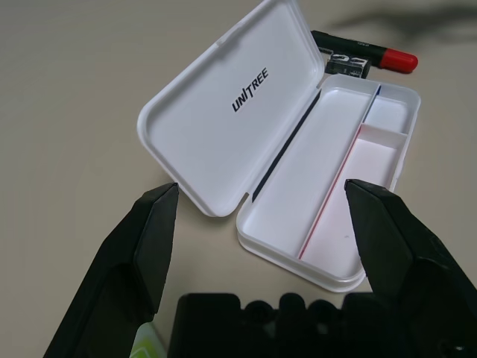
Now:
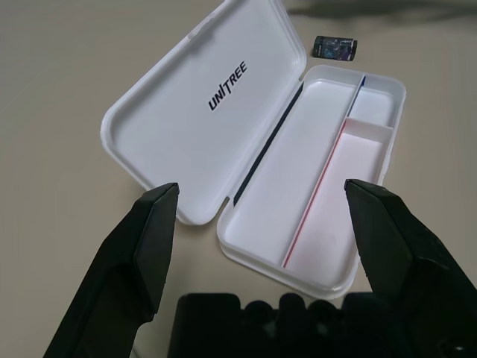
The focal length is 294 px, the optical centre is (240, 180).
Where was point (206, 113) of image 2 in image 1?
[230, 115]
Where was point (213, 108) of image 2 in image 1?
[236, 110]
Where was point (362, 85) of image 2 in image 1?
[377, 94]
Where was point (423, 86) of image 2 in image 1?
[438, 97]
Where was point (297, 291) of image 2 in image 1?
[310, 283]
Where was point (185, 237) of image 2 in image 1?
[206, 228]
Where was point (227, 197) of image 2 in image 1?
[247, 193]
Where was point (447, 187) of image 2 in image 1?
[459, 192]
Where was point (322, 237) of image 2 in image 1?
[336, 233]
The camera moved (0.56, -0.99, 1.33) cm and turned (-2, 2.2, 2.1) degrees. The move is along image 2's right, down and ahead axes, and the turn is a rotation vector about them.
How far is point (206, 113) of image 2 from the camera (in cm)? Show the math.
Match in image 1: (230, 115)
Lens distortion: small
Without the rotation = (230, 115) rotated by (2, -2.2, -2.1) degrees = (216, 105)
Disparity in x = 216 - 206 = 10 px
Pixels from centre = 216 - 240 = -24 px
Depth = (focal length * move right - pixels from centre * move ahead) / disparity = (294 * 0.56 - (-24) * 1.33) / 10 = (164.64 - (-31.92)) / 10 = 196.56 / 10 = 19.7 cm
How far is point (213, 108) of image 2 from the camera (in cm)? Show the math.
Match in image 1: (236, 110)
Lens distortion: small
Without the rotation = (236, 110) rotated by (2, -2.2, -2.1) degrees = (222, 99)
Disparity in x = 222 - 213 = 9 px, too small to triangulate
Depth ~ 20.4 cm
